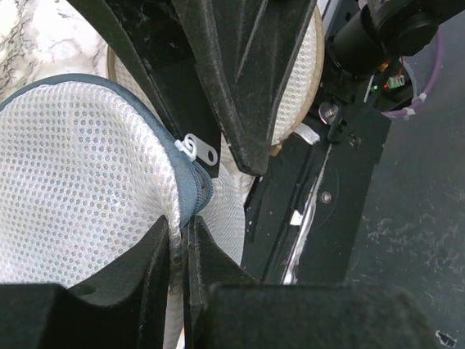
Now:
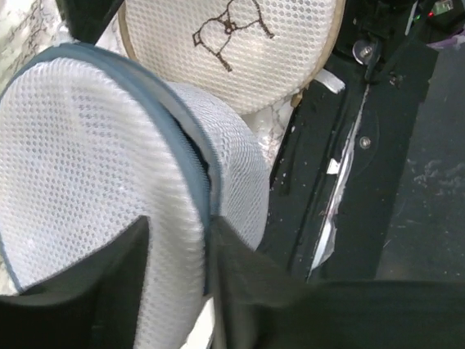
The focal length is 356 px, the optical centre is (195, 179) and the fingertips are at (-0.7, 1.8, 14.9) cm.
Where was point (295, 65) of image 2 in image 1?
[277, 119]
